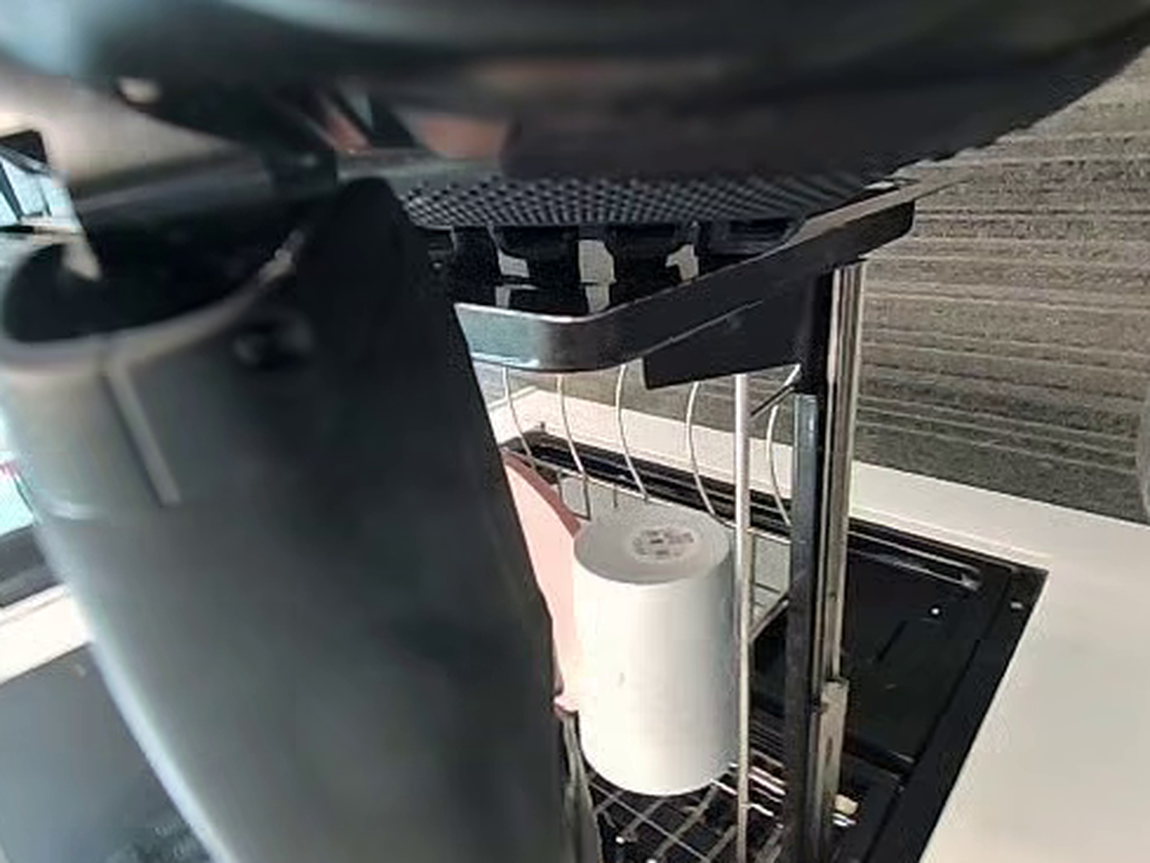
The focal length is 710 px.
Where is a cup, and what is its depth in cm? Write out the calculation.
Pixel: (657, 652)
Edge pixels: (653, 501), (659, 795)
Size in pixels = sqrt((659 - 653)**2 + (795 - 501)**2) = 294 px
Real size ~ 13.5 cm
Distance = focal length * real size / size in pixels = 710 * 13.5 / 294 = 32.6 cm
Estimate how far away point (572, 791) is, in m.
0.081
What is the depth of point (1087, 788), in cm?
38.9
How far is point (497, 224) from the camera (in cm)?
10.3
